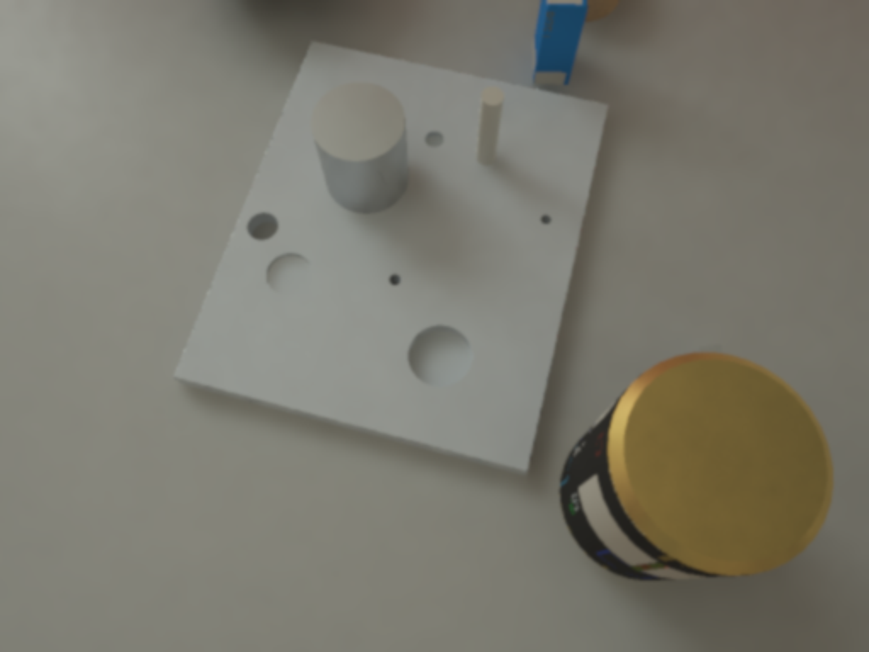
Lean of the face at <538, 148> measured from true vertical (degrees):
90
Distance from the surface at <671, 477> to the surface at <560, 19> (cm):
25
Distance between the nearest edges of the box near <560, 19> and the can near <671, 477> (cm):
20
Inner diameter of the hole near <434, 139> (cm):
1
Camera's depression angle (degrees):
70
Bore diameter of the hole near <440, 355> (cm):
3
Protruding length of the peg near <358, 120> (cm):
5
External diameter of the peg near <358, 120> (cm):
5
